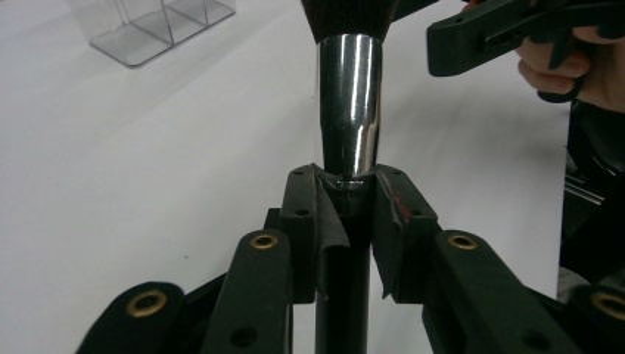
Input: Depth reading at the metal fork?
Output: Not in this picture.
